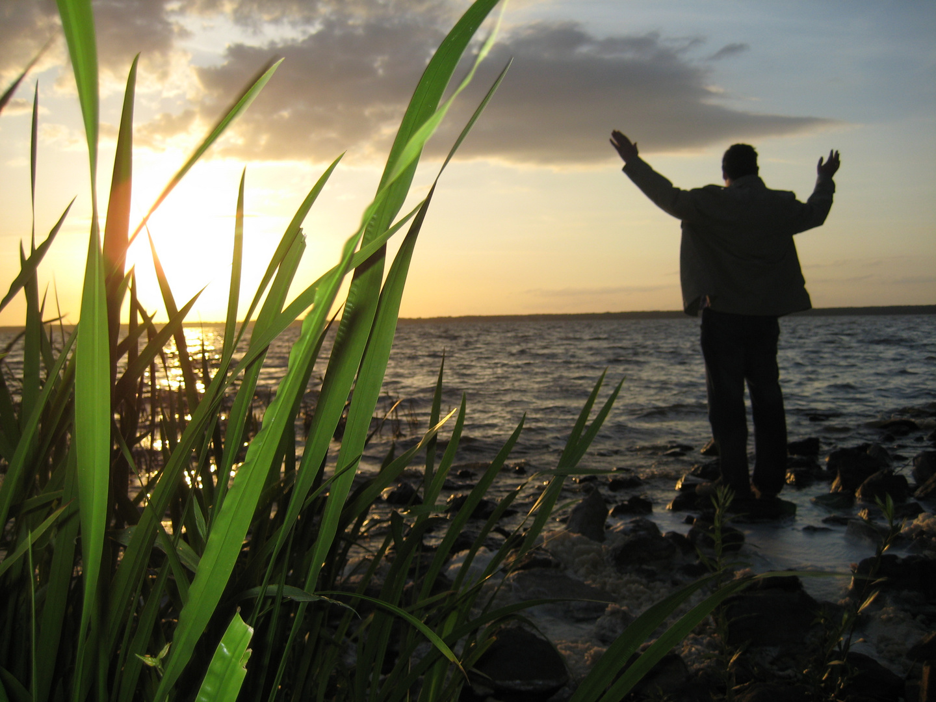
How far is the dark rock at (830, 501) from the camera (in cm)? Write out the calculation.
Opposite edges: (810, 500), (854, 497)
Physical span: about 30.5 cm
Span in the image = sqrt((854 - 810)^2 + (500 - 497)^2) = 44 px
Focal length: about 600 px
Depth = focal length * physical span / span in the image = 600 * 30.5 / 44 = 415.9 cm
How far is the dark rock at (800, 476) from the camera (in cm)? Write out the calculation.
Opposite edges: (785, 477), (815, 477)
Physical span: about 25.2 cm
Span in the image = 815 - 785 = 30 px
Depth = focal length * physical span / span in the image = 600 * 25.2 / 30 = 504.0 cm
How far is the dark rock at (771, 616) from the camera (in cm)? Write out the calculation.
Opposite edges: (725, 607), (818, 607)
Physical span: about 33.0 cm
Span in the image = 818 - 725 = 93 px
Depth = focal length * physical span / span in the image = 600 * 33.0 / 93 = 212.9 cm
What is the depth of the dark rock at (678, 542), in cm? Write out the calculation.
Opposite edges: (669, 531), (694, 553)
Physical span: about 18.1 cm
Span in the image = sqrt((694 - 669)^2 + (553 - 531)^2) = 33 px
Depth = focal length * physical span / span in the image = 600 * 18.1 / 33 = 329.1 cm
